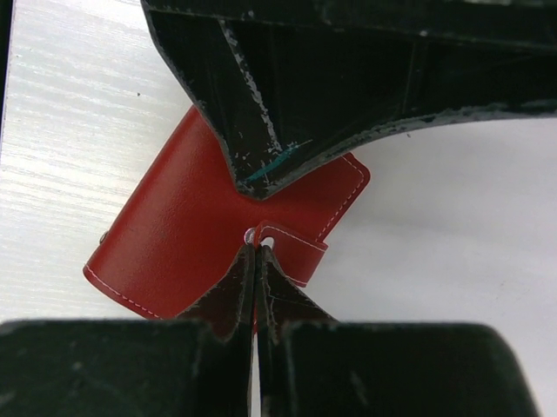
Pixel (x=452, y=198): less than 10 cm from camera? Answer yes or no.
no
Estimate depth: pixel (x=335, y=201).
16.0 cm
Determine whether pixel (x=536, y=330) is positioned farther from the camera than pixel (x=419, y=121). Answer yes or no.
yes
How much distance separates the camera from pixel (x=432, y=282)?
19.8 cm
